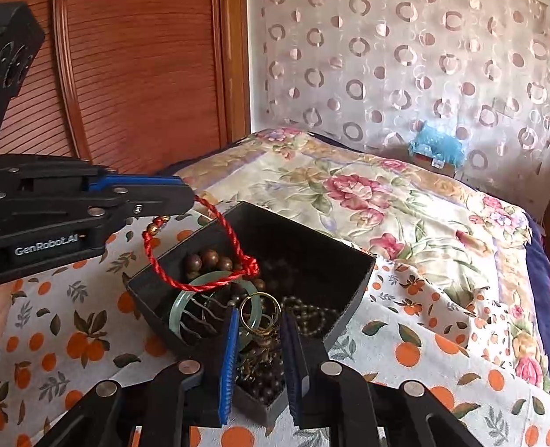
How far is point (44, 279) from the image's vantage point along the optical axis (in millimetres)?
233

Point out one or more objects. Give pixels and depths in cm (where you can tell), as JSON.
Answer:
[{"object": "jade bangle", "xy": [182, 302]}, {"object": "red cord bracelet", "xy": [181, 280]}, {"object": "wooden wardrobe", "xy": [127, 61], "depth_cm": 71.1}, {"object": "orange-print cloth", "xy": [459, 374], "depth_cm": 15.2}, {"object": "black open box", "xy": [352, 280]}]

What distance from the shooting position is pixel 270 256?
23.8cm

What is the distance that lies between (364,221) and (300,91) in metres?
1.492

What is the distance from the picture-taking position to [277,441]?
0.423 feet

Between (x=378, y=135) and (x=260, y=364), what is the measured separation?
1933 mm

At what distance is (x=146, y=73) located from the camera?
801 millimetres

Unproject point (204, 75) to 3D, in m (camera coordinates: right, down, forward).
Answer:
(-0.298, -0.659, 1.038)

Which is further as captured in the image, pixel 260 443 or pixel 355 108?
pixel 355 108

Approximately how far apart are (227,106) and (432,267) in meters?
1.106

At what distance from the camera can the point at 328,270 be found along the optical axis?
0.668ft

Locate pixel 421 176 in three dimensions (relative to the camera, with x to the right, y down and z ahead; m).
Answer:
(0.644, -0.218, 1.063)

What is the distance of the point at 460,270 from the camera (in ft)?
2.058

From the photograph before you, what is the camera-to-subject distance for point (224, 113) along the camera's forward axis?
3.999ft

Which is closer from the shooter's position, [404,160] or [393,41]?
[393,41]

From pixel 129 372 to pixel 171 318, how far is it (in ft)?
0.192

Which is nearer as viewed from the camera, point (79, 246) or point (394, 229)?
point (79, 246)

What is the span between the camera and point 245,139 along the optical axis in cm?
129.6
